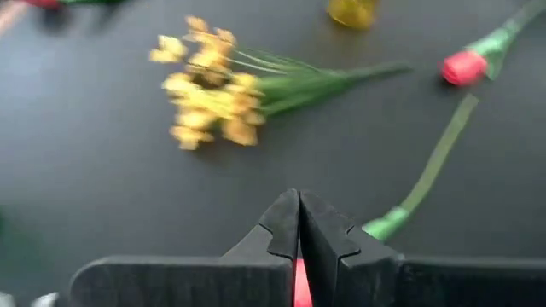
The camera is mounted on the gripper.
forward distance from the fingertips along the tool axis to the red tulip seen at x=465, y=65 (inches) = 10
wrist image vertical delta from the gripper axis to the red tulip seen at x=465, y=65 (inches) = up: 2
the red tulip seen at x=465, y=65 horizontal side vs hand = right
